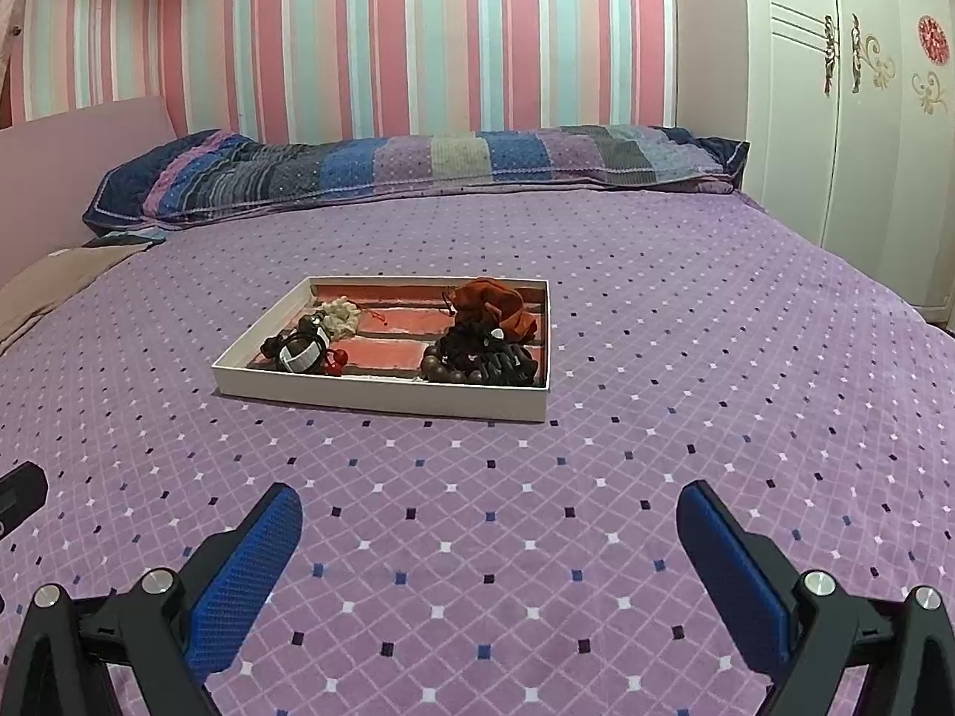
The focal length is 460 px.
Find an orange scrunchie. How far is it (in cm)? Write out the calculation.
Pixel: (483, 300)
Endpoints: (453, 293), (536, 323)
Apparent size = sqrt((536 - 453)^2 + (323 - 293)^2) = 88 px
Real size ≈ 9.3 cm
Distance from the camera = focal length * real size / apparent size = 460 * 9.3 / 88 = 48.6 cm
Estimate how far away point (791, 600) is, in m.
0.059
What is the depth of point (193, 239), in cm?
101.7
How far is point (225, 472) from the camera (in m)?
0.323
